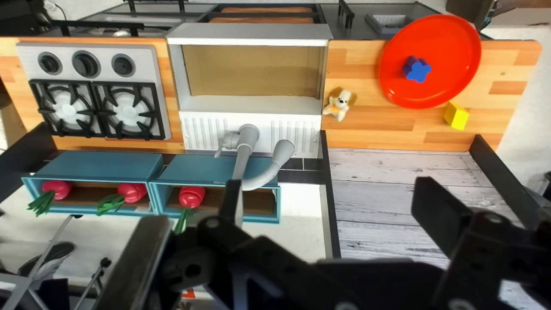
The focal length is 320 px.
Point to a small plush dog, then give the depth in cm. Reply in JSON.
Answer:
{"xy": [338, 105], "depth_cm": 67.1}

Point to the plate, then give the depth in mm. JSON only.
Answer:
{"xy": [458, 47], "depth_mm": 593}

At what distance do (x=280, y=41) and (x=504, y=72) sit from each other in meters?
0.447

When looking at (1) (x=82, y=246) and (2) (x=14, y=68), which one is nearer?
(2) (x=14, y=68)

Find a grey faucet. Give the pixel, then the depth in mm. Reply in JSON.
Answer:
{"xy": [272, 168], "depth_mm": 619}

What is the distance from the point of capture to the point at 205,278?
0.115 metres

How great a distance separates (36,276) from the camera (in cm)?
170.8

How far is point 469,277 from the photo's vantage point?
0.079 metres

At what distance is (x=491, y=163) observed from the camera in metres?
0.646

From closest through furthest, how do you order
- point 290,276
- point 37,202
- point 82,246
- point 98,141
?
1. point 290,276
2. point 37,202
3. point 98,141
4. point 82,246

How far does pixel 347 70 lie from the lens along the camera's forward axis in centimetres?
64.0

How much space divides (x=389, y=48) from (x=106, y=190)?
2.230ft

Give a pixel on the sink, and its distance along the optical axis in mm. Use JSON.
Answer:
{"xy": [249, 105], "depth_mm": 752}

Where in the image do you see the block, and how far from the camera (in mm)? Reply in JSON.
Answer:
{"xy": [416, 69], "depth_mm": 599}

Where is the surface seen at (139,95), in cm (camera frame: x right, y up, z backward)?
(-30.4, 13.5, -70.5)

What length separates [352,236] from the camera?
1.754 ft

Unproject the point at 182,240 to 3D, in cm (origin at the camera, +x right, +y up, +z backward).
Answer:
(-3.3, -3.0, -11.2)

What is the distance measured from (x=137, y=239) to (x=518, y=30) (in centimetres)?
131.8

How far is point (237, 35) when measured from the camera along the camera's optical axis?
0.681 m

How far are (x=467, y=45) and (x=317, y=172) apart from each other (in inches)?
14.91

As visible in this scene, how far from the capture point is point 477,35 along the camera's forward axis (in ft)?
1.851
